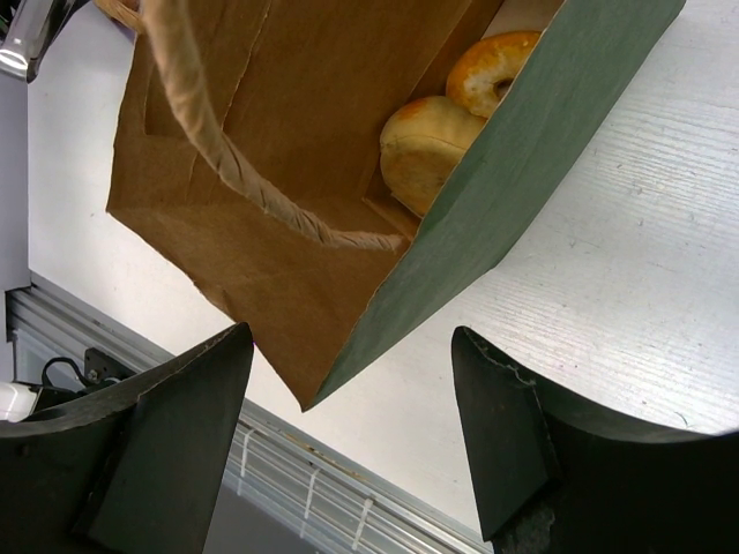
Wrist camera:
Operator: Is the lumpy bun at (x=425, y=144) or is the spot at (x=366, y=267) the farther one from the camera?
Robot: the lumpy bun at (x=425, y=144)
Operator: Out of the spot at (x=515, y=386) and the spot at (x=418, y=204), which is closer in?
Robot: the spot at (x=515, y=386)
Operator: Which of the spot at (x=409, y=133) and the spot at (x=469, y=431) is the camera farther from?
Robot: the spot at (x=409, y=133)
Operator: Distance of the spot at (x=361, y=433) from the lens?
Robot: 47.1 centimeters
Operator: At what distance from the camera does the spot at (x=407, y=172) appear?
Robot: 32.7 centimeters
